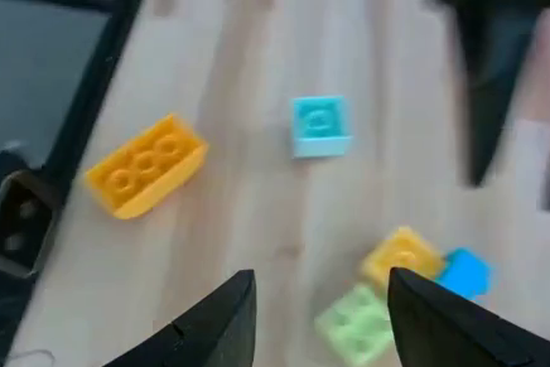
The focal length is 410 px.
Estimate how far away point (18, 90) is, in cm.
26.8
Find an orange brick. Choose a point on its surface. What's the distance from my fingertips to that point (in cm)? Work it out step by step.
Where the fingertips would meet: pixel (332, 293), depth ≈ 10.9 cm
Orange brick: pixel (144, 167), depth ≈ 23.2 cm
Ahead = object depth - fingertip depth = 23.2 - 10.9 = 12.3 cm
Right of the fingertips ≈ -9.4 cm
Down from the fingertips ≈ -5.0 cm
Distance = √(ahead² + right² + down²) = √(12.3² + (-9.4)² + (-5.0)²) = 16.3 cm
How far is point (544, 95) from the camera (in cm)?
30.3
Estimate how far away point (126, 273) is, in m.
0.23
